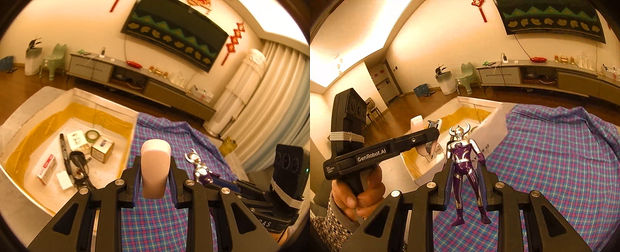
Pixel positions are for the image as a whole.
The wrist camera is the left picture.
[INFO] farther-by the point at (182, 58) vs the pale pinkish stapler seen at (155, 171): 140.8cm
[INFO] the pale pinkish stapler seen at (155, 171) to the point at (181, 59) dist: 180.8cm
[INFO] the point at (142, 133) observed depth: 45.5cm
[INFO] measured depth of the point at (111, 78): 138.4cm
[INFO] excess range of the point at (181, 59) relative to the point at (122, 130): 116.3cm
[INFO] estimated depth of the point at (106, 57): 129.0cm
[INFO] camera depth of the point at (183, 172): 9.1cm
